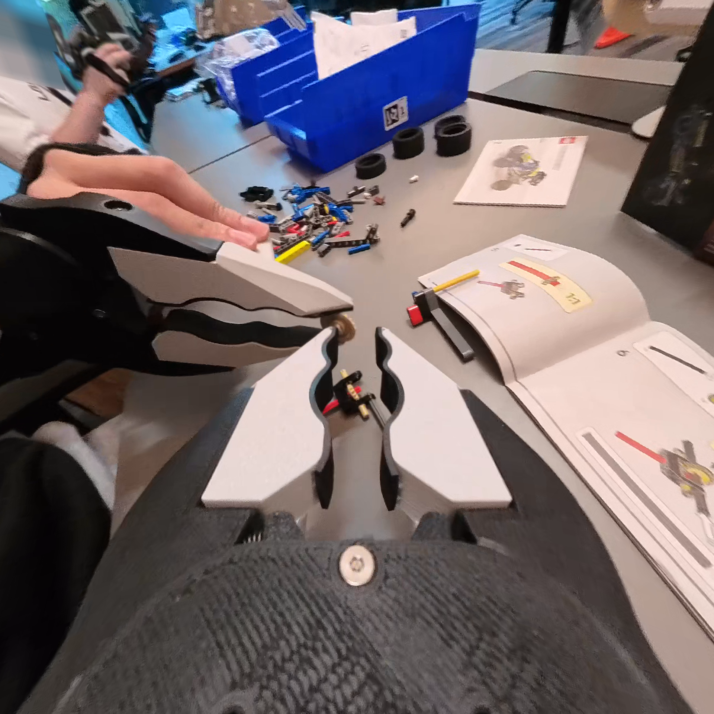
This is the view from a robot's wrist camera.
[request] Does the point at (620, 126) or the point at (19, 696) sit farther from the camera?
[reply] The point at (620, 126) is farther.
[request] How much distance lies between the point at (543, 187) and the point at (461, 633), point to point? Measure in meters.
[reply] approx 0.375 meters
[request] distance the point at (185, 369) and the point at (146, 492)
Measure in meters.
[reply] Estimated: 0.120 meters.
[request] Roughly how much farther back than the point at (185, 369) is the point at (543, 187)? Measure in meters.
[reply] Estimated 0.131 meters.
[request] How far into the scene is the point at (461, 633), counting from the camera? Measure in meters.
[reply] Around 0.043 meters.
